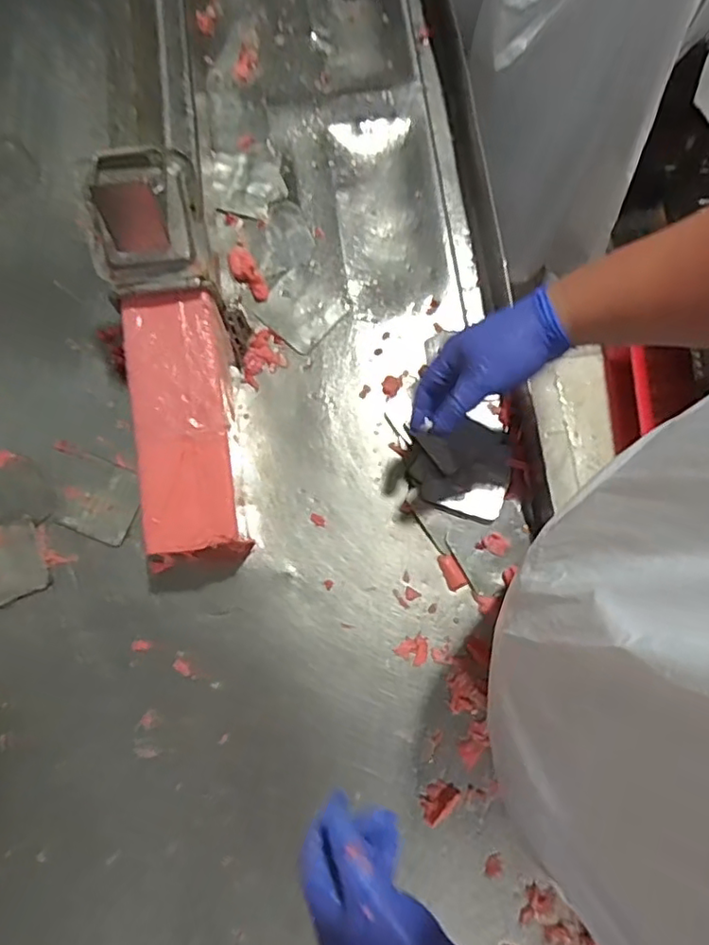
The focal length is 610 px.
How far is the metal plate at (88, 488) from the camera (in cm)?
68.4
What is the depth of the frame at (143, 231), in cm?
56.6
